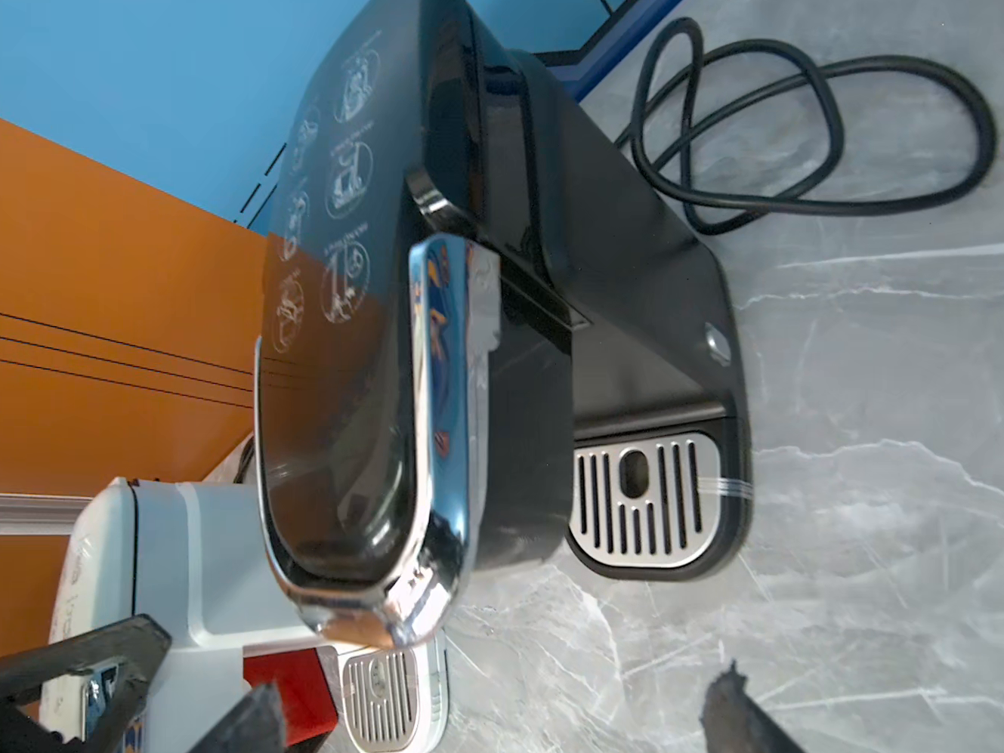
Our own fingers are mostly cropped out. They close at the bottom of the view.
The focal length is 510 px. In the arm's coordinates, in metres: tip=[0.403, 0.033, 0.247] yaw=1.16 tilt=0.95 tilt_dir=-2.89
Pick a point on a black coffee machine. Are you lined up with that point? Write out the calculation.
Black coffee machine: pixel (502, 399)
Going straight down, the gripper lands at: (787, 609)
Offset right in the image ≈ -0.028 m
Offset up in the image ≈ 0.069 m
Image right, in the arm's axes = (cos(yaw), sin(yaw)) = (cos(1.16), sin(1.16)) = (0.399, 0.917)
Image up, in the arm's axes = (-sin(yaw), cos(yaw)) = (-0.917, 0.399)
Move = offset right × image right + offset up × image up = -0.028 × (0.399, 0.917) + 0.069 × (-0.917, 0.399) = (-0.074, 0.002) m
Goal = tip + move = (0.403, 0.033) + (-0.074, 0.002) = (0.329, 0.035) m
Distance to move = √((-0.074)² + 0.002²) = 0.074 m
Lined up (within 0.02 m)? 0.074 ≥ 0.02, so no
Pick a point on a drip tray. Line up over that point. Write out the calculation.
Drip tray: pixel (643, 502)
Going straight down, the gripper lands at: (787, 609)
Offset right in the image ≈ -0.067 m
Offset up in the image ≈ 0.055 m
Image right, in the arm's axes = (cos(yaw), sin(yaw)) = (cos(1.16), sin(1.16)) = (0.399, 0.917)
Image up, in the arm's axes = (-sin(yaw), cos(yaw)) = (-0.917, 0.399)
Move = offset right × image right + offset up × image up = -0.067 × (0.399, 0.917) + 0.055 × (-0.917, 0.399) = (-0.077, -0.039) m
Goal = tip + move = (0.403, 0.033) + (-0.077, -0.039) = (0.326, -0.006) m
Distance to move = √((-0.077)² + (-0.039)²) = 0.086 m
Already lined up (within 0.02 m)? 0.086 ≥ 0.02, so no
